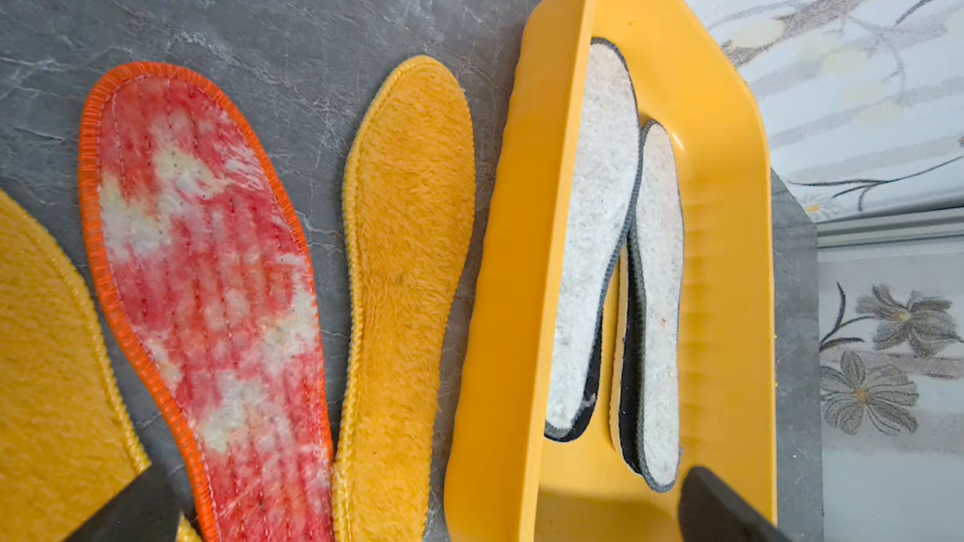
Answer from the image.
From the camera's view, to sweep the grey-white felt insole near (608, 139) away from the gripper, do you sweep to the right?
[1] yes
[2] no
Answer:
1
If the box drawn around the yellow insole near (409, 179) is expanded until it covers the grey-white felt insole near (608, 139) too, which vertical edge of the box stays where it was, the right or left one?
[1] left
[2] right
Answer:
1
